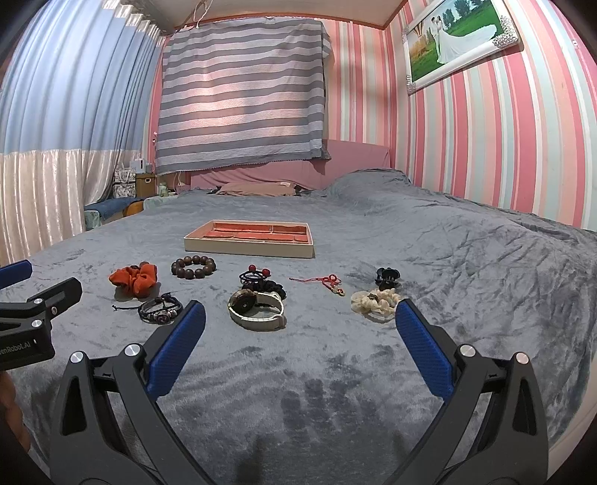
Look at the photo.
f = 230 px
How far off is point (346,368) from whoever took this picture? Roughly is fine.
Maybe 22 cm.
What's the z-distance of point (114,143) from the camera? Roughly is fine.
Roughly 162 cm.
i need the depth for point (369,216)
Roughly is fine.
Point (369,216) sits about 100 cm away.
